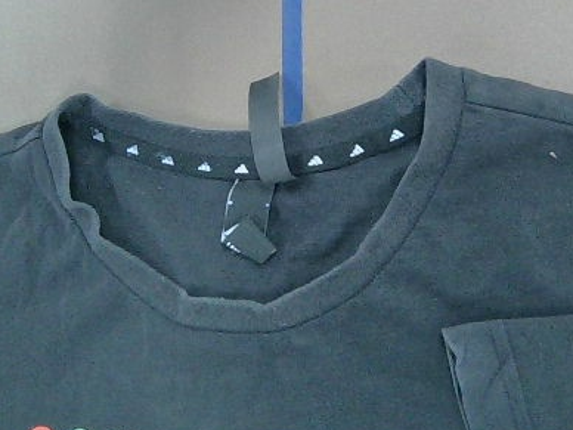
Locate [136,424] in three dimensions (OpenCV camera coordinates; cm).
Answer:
(-7.3, 10.1, 33.6)

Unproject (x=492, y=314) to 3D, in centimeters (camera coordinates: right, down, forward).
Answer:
(8.7, 4.2, 28.8)

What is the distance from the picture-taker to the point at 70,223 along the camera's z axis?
349 millimetres

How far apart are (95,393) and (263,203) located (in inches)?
5.05

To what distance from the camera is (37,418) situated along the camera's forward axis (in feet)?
1.159

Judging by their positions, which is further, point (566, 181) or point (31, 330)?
point (31, 330)

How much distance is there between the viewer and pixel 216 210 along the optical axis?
330mm

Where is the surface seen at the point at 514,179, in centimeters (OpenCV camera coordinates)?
(9.6, -1.5, 28.6)

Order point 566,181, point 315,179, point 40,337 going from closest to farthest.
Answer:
point 566,181
point 315,179
point 40,337

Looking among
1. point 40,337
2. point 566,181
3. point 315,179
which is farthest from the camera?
point 40,337

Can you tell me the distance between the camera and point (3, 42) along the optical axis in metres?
0.373

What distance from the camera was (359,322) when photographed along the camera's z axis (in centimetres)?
30.4

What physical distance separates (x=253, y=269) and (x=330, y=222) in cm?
4.3

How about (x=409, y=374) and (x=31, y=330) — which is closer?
(x=409, y=374)

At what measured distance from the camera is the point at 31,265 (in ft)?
1.174

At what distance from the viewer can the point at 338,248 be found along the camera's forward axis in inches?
12.17

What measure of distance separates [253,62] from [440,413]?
0.182m

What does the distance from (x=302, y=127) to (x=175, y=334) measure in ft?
0.381

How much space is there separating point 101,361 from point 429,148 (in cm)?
19.0

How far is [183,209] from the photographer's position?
334 mm

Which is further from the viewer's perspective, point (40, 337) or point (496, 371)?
point (40, 337)

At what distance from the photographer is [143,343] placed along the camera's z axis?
336 millimetres

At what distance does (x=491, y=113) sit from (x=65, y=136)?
8.34 inches
